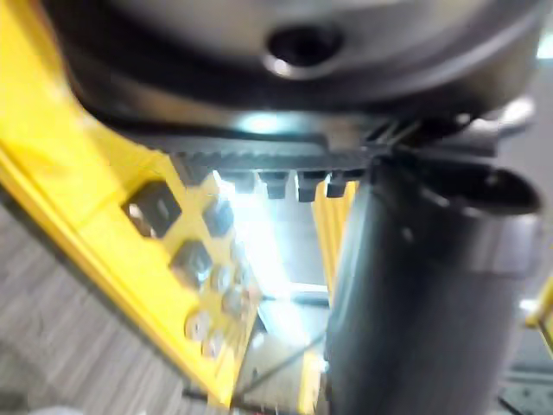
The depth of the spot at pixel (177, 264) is 85.9 cm.
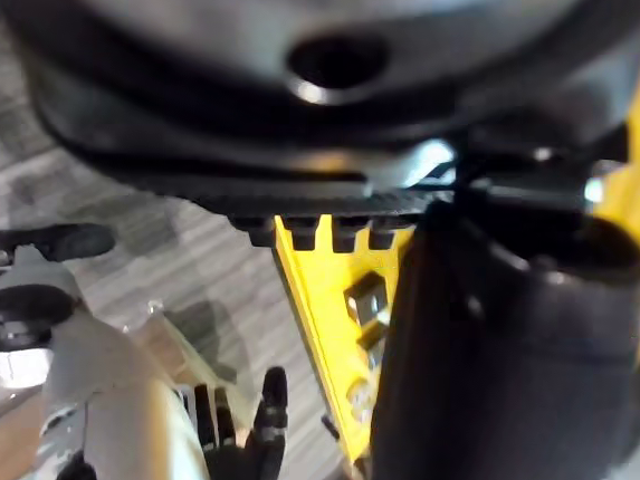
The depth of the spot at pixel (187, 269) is 82.8 cm.
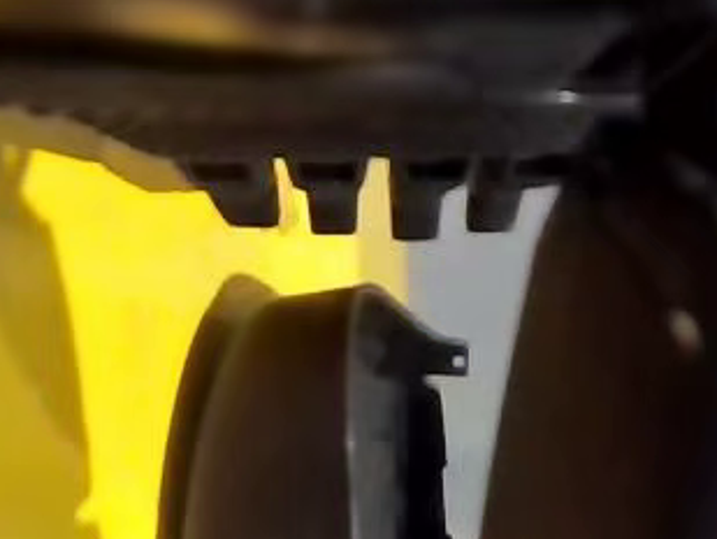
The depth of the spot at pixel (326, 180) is 10.1 cm.
